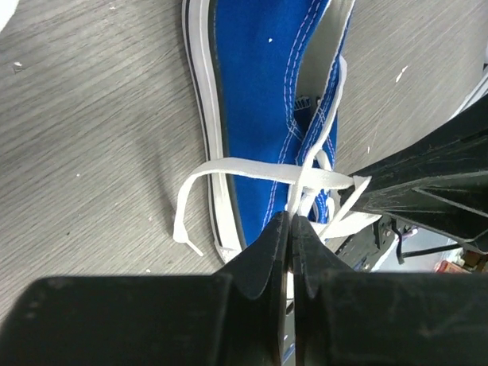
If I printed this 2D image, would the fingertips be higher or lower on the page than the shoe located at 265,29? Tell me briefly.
In the 2D image, the fingertips appear lower than the shoe located at 265,29.
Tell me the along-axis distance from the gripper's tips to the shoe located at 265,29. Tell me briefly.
It's 64 mm.
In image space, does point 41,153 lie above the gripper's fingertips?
Yes.
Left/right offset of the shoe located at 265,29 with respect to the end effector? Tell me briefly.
My estimate is 9 mm to the left.
